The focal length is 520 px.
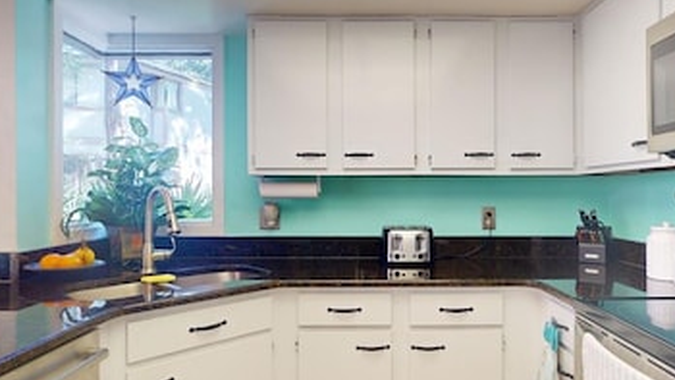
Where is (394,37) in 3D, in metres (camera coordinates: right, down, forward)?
(0.29, -0.74, 2.52)

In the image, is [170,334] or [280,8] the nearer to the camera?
[170,334]

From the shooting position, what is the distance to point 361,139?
2541 millimetres

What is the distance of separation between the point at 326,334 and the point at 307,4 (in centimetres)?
147

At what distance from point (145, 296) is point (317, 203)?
1.14m

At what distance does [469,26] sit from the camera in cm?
251

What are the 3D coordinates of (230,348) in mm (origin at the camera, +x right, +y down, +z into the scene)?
(-405, 611, 2044)

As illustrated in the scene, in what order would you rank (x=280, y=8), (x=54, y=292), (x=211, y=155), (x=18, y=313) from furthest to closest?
(x=211, y=155) → (x=280, y=8) → (x=54, y=292) → (x=18, y=313)

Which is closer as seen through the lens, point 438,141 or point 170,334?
point 170,334

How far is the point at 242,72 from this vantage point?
9.57ft

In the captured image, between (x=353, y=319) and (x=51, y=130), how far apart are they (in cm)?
158

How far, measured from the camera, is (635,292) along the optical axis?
5.82 ft

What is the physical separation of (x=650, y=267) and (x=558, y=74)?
1026 millimetres

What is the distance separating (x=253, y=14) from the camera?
8.33ft

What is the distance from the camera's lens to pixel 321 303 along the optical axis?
219 cm

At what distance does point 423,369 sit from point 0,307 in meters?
1.53

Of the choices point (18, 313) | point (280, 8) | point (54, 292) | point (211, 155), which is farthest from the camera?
point (211, 155)

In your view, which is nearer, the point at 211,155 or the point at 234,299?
the point at 234,299

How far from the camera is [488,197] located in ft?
9.17

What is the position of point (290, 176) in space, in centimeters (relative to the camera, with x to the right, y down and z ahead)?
(-23, -7, 269)

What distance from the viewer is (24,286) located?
211 centimetres

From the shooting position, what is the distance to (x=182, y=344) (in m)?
1.90

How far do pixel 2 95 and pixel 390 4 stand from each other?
167 cm
